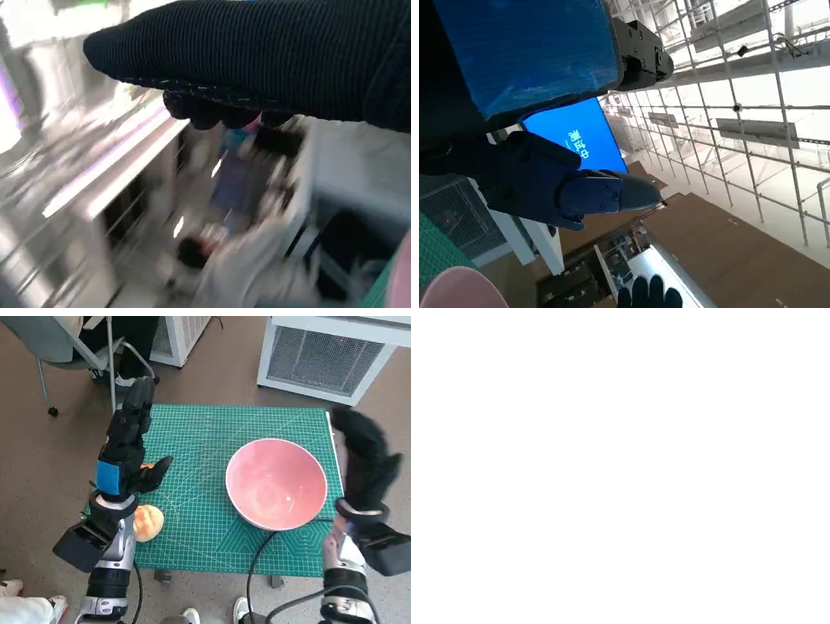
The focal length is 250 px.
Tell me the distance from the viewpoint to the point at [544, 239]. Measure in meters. 1.052
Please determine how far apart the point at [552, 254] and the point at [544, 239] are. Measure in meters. 0.076
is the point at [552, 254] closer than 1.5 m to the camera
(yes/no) yes
